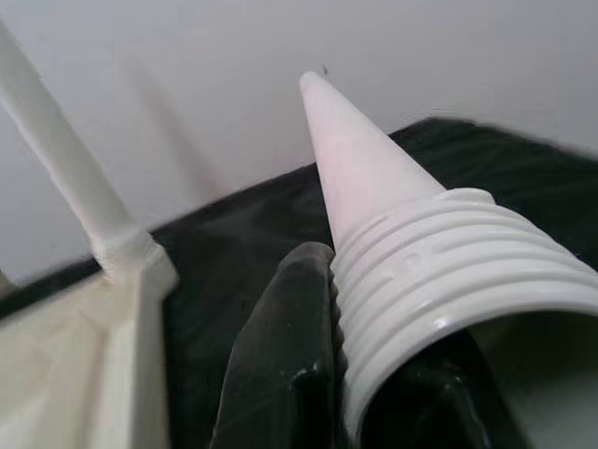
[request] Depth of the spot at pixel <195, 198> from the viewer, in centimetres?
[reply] Roughly 63.1 centimetres.
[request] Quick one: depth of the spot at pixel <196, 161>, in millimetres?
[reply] I'd say 608 millimetres.
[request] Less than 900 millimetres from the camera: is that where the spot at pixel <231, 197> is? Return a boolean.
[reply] True
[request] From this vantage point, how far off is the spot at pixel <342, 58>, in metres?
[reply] Estimated at 0.550 metres.
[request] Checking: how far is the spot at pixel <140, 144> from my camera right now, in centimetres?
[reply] Depth: 59.4 centimetres.
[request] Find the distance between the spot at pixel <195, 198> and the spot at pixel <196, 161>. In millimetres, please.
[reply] They're about 61 millimetres apart.
